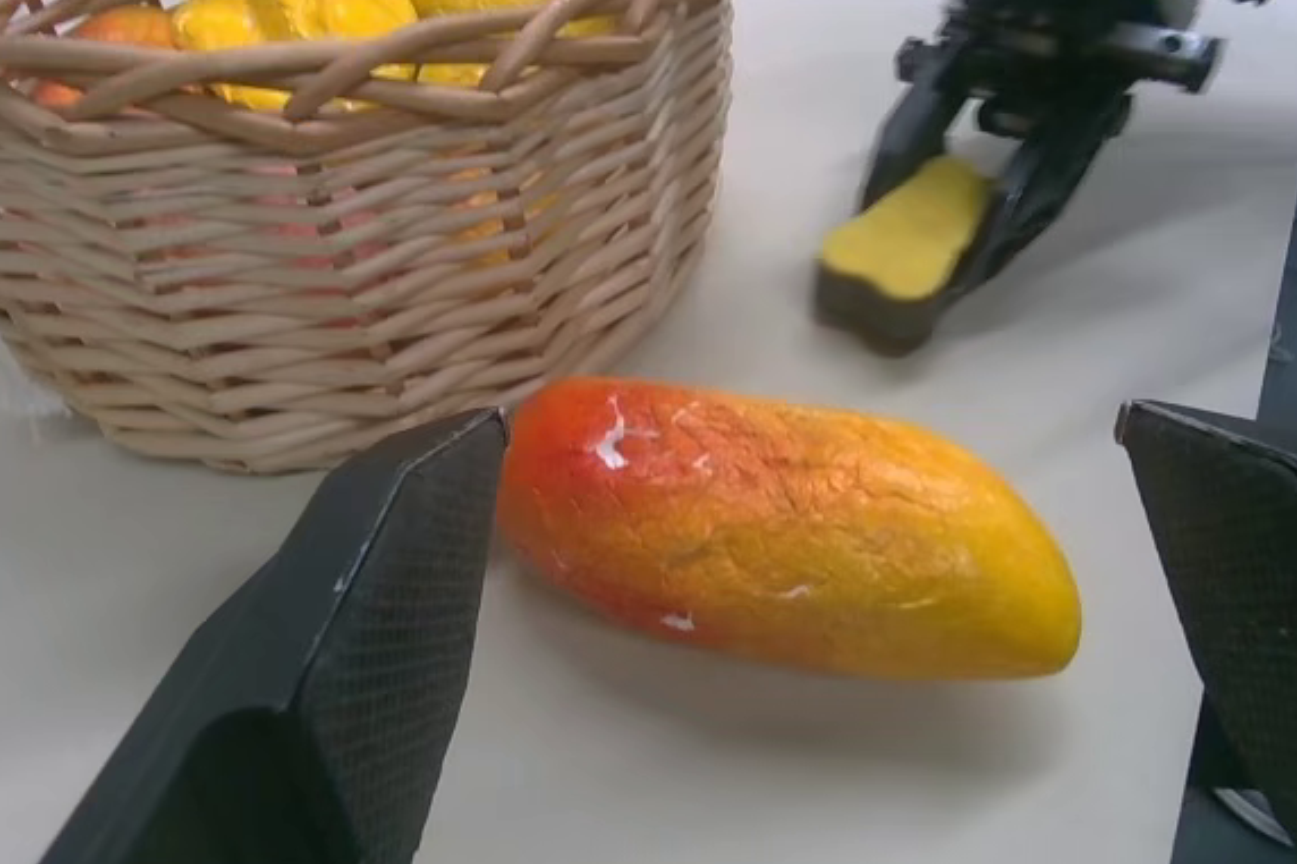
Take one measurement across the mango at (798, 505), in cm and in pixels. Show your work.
Physical size ≈ 4.8 cm
Edges: (775, 662), (813, 409)
Size in the image = √((813 - 775)² + (662 - 409)²) = 256 px
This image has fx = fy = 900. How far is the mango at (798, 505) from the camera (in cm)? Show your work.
Depth = focal length · physical size / size in the image = 900 · 4.8 / 256 = 16.9 cm
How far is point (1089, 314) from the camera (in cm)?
26.5
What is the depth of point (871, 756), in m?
0.175
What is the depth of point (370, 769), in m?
0.064
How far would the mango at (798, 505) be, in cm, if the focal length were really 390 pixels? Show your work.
Depth = focal length · physical size / size in the image = 390 · 4.8 / 256 = 7.3 cm
